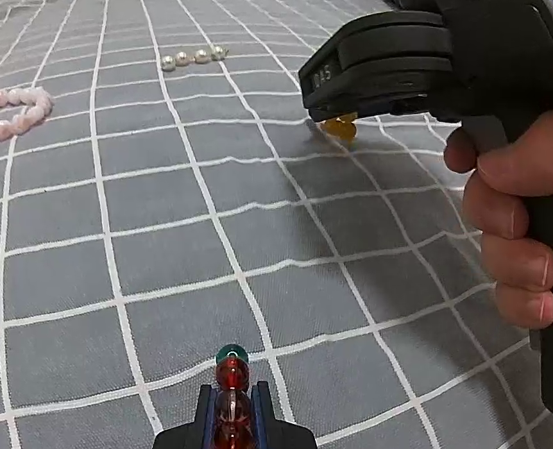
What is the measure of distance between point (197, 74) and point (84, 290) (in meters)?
0.200

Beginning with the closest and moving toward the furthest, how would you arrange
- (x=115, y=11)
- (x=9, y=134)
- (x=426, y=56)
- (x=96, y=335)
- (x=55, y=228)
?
(x=426, y=56) < (x=96, y=335) < (x=55, y=228) < (x=9, y=134) < (x=115, y=11)

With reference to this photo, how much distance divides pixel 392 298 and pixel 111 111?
0.645 ft

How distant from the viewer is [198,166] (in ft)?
0.670

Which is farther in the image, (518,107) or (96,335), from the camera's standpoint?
(96,335)

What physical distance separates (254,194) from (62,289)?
10.2 cm

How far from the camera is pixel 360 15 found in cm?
56.6

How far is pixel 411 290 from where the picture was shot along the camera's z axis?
0.178 meters

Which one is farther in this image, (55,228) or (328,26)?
(328,26)

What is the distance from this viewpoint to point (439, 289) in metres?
0.182

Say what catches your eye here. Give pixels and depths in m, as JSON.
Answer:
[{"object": "grey white-checked bedspread", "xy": [42, 242], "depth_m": 0.152}]

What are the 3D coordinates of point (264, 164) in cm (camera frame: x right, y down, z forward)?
(-0.6, -3.3, 21.7)

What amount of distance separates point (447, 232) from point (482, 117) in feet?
0.331

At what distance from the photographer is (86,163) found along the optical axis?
0.191 metres

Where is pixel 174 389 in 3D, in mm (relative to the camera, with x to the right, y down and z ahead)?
(-34, 55, 121)

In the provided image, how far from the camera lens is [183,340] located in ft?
0.444

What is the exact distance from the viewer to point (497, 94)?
0.320ft

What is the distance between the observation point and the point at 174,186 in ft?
0.625
